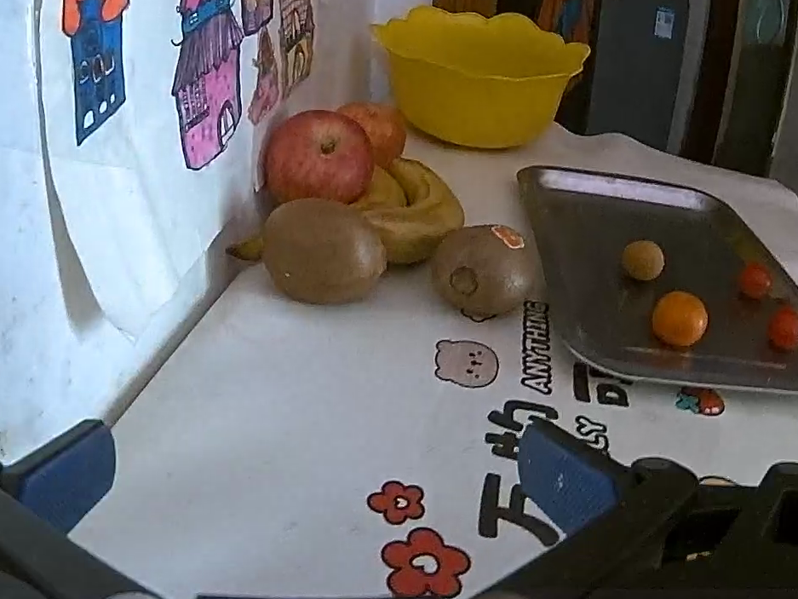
Q: How much is the width of the brown kiwi at pixel 322,253?
A: Roughly 6.3 centimetres.
Q: In three-dimensional space, how far apart are the brown kiwi at pixel 322,253 and the steel tray at pixel 588,215?
A: Roughly 26.5 centimetres.
Q: At what distance from the camera does the steel tray appear?
A: Roughly 47.2 centimetres.
